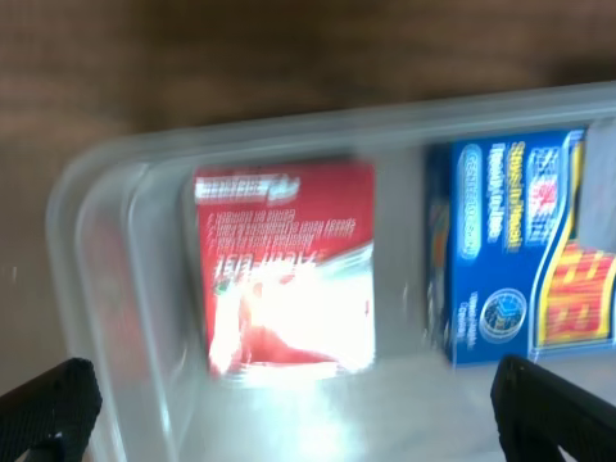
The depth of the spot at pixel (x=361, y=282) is 16.3 cm.
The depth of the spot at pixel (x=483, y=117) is 20.0 cm.
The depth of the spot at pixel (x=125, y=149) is 18.3 cm.
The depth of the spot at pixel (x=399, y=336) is 21.7 cm.
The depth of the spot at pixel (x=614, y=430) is 6.4 cm.
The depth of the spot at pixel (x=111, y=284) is 19.4 cm.
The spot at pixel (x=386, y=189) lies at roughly 20.1 cm from the camera.
